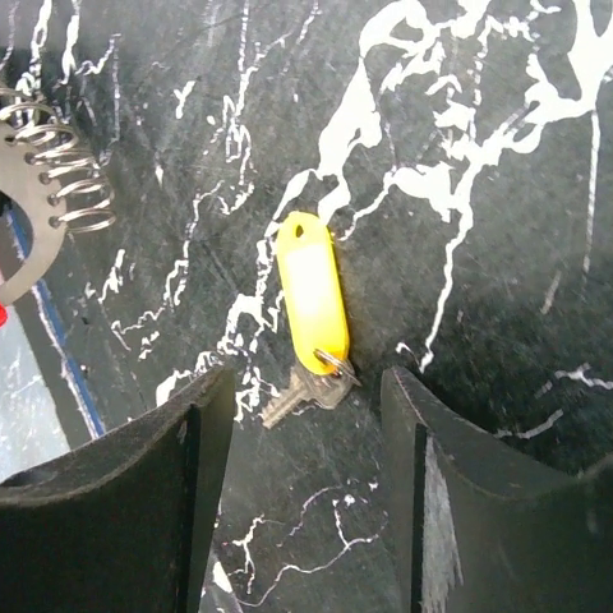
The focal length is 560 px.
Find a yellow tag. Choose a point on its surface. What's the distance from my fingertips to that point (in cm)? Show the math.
Where the fingertips would meet: at (305, 378), depth ≈ 14.9 cm
Yellow tag: at (308, 280), depth ≈ 16.4 cm
Forward = object depth - fingertip depth = 16.4 - 14.9 = 1.5 cm
Right of the fingertips ≈ 0.0 cm
Down from the fingertips ≈ -2.7 cm
Distance = √(forward² + right² + down²) = √(1.5² + 0.0² + (-2.7)²) = 3.1 cm
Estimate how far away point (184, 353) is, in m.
0.234
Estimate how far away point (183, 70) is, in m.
0.199
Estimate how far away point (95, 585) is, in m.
0.061
